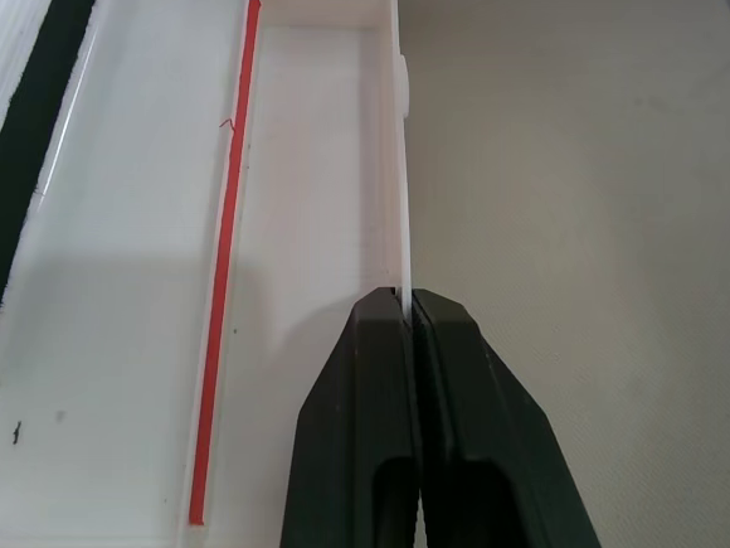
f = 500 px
Prompt: how far away is the spot at pixel (582, 320) from the camera in this shot
Use cm. Return JSON.
Response: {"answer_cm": 12.3}

Prompt: For the spot at pixel (379, 348) and the spot at pixel (303, 223), whose distance to the camera is larger? Return JSON.
Response: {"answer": "spot at pixel (303, 223)"}

Prompt: quick check: the spot at pixel (543, 318) or the spot at pixel (277, 362) closer to cam? Return JSON.
Response: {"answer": "spot at pixel (277, 362)"}

Prompt: How far away does the spot at pixel (456, 338) sit from the point where this was shot? Use cm. Return JSON.
Response: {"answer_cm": 7.6}

Prompt: Q: distance between the spot at pixel (456, 338) and the spot at pixel (379, 348)? Use cm. Return JSON.
Response: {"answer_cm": 1.3}

